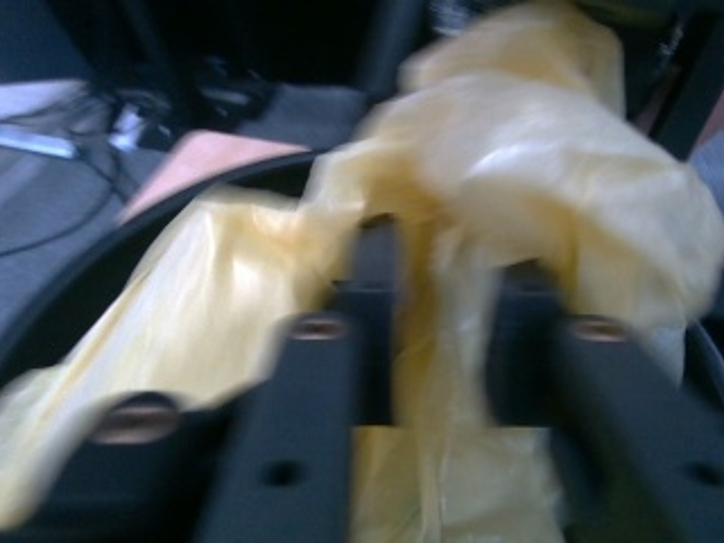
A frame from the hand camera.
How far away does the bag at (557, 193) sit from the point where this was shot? 8.9 centimeters
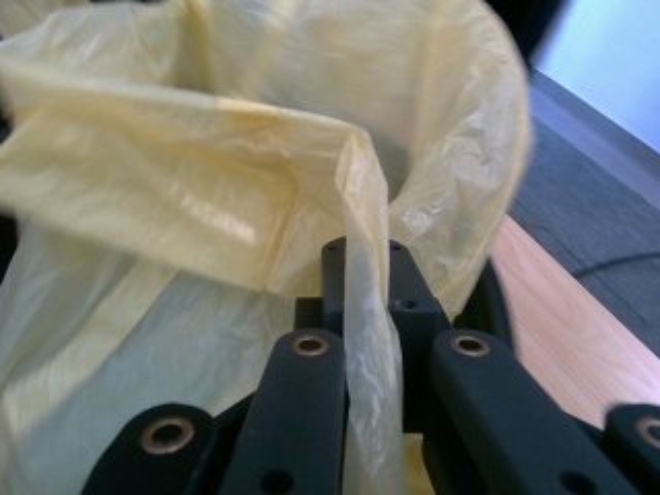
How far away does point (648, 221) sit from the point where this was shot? 142.2 centimeters
